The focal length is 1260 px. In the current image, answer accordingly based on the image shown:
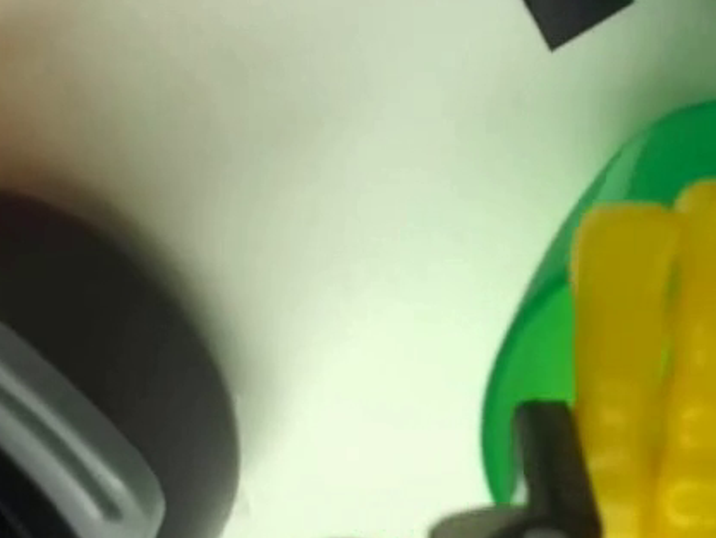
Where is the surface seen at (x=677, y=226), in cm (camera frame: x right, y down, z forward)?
(3.9, -0.5, 15.4)

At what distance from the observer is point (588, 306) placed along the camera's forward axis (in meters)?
0.156

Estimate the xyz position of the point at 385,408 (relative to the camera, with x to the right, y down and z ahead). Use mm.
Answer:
(6, 31, 283)

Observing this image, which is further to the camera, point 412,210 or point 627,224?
point 412,210

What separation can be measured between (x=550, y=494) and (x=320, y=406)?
15.2 cm

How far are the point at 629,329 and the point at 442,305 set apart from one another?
4.46 inches

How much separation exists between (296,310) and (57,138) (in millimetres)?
62

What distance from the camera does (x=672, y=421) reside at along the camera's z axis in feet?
0.514

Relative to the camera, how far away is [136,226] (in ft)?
0.900

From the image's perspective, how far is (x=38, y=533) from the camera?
202mm

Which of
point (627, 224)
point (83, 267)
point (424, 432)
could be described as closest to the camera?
point (627, 224)

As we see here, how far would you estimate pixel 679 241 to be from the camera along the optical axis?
0.505 feet

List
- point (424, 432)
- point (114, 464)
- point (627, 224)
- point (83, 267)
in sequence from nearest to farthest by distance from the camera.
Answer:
point (627, 224)
point (114, 464)
point (83, 267)
point (424, 432)

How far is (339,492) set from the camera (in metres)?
0.296

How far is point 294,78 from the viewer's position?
251 millimetres

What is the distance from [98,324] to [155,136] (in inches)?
1.77

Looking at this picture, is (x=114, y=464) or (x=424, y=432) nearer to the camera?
(x=114, y=464)

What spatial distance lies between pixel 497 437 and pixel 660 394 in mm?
34

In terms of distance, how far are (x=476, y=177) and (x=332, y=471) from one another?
0.273 feet

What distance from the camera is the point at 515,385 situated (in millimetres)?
182

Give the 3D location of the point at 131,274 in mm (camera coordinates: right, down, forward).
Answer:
(-46, 1, 262)

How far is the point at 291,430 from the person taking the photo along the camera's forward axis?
291 mm
